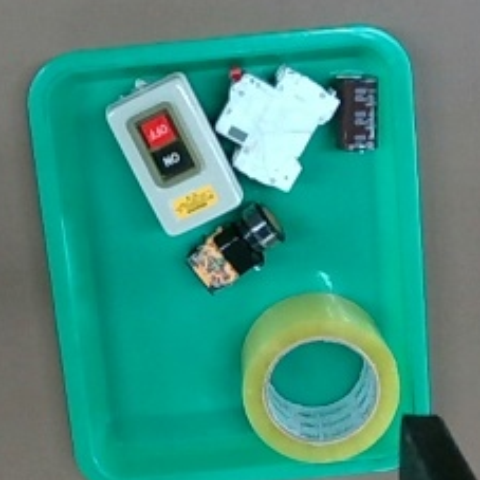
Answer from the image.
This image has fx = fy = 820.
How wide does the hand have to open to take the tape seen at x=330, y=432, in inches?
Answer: That'd be about 4.3 inches.
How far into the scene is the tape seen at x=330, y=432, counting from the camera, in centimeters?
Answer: That's 59.1 centimeters.
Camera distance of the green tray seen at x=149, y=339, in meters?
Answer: Roughly 0.617 meters from the viewpoint.
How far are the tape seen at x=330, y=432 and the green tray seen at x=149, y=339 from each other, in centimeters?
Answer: Approximately 14.9 centimeters.
